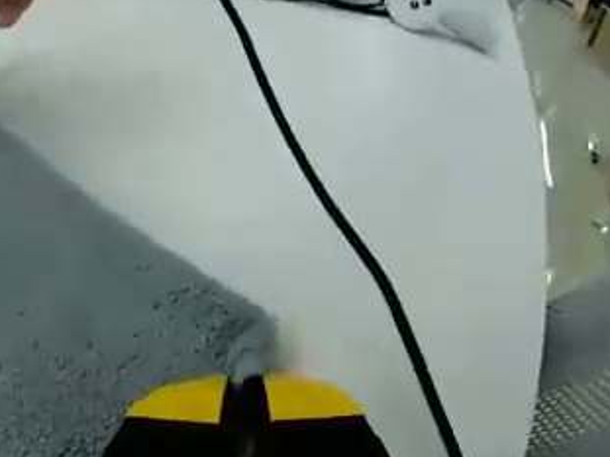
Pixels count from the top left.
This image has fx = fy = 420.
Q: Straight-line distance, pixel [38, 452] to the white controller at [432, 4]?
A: 484 mm.
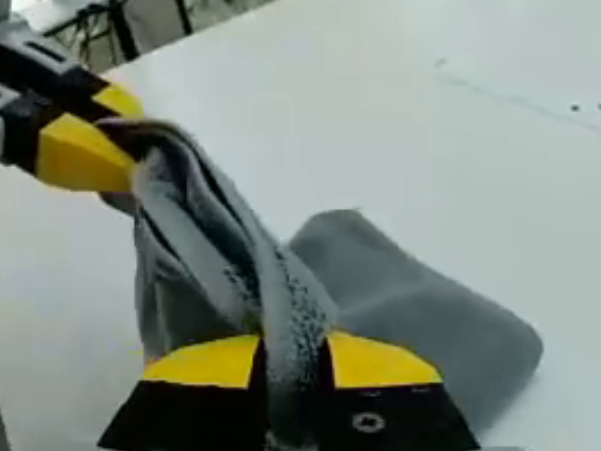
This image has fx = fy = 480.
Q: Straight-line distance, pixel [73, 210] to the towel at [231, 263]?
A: 419 mm.
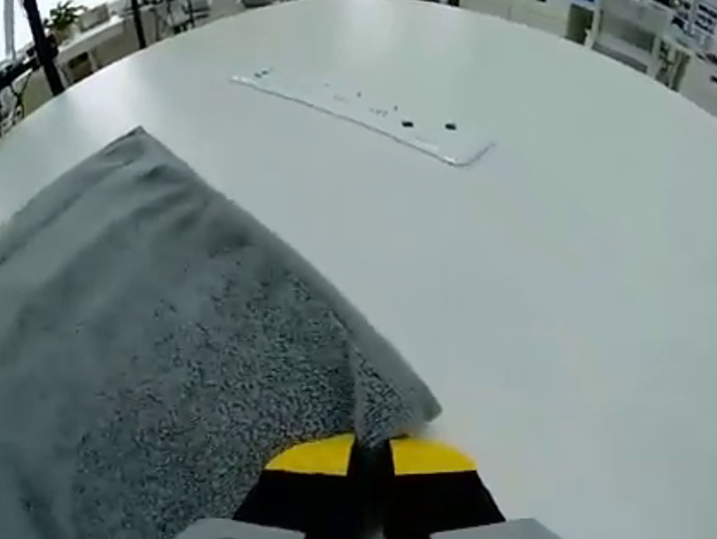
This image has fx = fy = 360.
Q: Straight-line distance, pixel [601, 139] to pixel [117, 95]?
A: 618 mm.
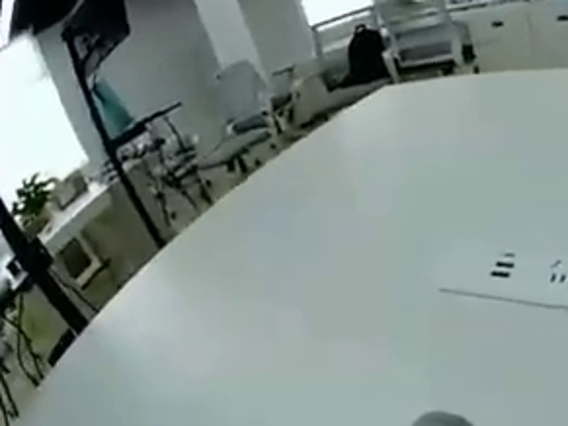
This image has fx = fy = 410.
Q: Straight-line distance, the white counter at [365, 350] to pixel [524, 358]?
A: 101 mm.
